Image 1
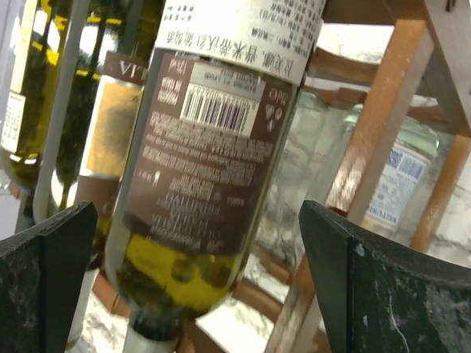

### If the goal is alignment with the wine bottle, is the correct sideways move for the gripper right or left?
right

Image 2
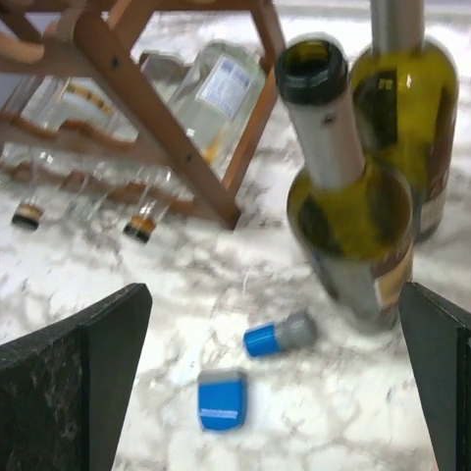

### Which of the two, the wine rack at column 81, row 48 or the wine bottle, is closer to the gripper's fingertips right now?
the wine bottle

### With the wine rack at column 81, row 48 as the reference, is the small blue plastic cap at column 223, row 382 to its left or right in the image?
right

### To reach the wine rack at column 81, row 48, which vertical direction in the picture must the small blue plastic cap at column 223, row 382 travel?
up

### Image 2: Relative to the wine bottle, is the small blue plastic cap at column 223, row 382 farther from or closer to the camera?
farther

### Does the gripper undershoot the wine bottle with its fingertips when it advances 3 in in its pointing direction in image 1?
no

